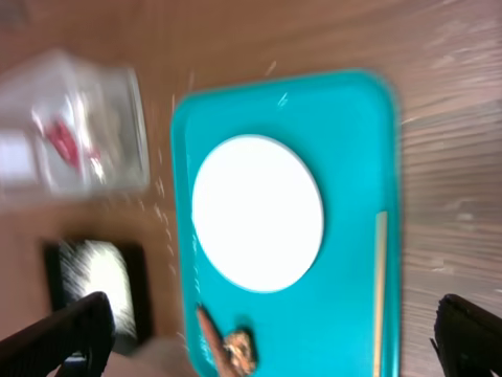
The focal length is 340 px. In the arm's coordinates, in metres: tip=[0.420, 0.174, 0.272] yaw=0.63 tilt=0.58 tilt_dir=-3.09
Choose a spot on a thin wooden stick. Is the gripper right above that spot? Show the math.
Thin wooden stick: pixel (382, 218)
Where the gripper would land: (410, 191)
Error right in the image ≈ -0.025 m
Error up in the image ≈ -0.029 m
Image right, in the arm's axes = (cos(yaw), sin(yaw)) = (cos(0.63), sin(0.63)) = (0.808, 0.589)
Image up, in the arm's axes = (-sin(yaw), cos(yaw)) = (-0.589, 0.808)
Move = error right * image right + error up * image up = -0.025 * (0.808, 0.589) + (-0.029) * (-0.589, 0.808) = (-0.003, -0.038) m
Goal = tip + move = (0.420, 0.174) + (-0.003, -0.038) = (0.417, 0.136) m
Distance to move = sqrt((-0.003)^2 + (-0.038)^2) = 0.038 m
Lined up (within 0.02 m)? 0.038 >= 0.02, so no
